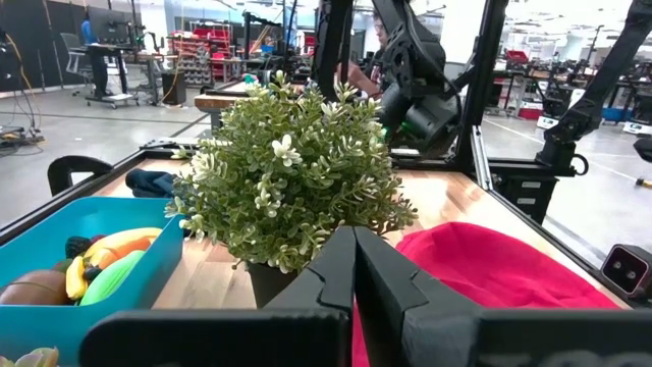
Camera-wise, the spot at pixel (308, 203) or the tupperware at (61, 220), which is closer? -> The spot at pixel (308, 203)
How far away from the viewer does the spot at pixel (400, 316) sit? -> 61 millimetres
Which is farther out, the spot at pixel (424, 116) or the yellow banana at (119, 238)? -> The spot at pixel (424, 116)
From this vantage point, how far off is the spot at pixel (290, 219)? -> 222 millimetres
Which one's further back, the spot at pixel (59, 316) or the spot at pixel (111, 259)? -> The spot at pixel (111, 259)
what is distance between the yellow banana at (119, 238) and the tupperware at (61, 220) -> 65 millimetres
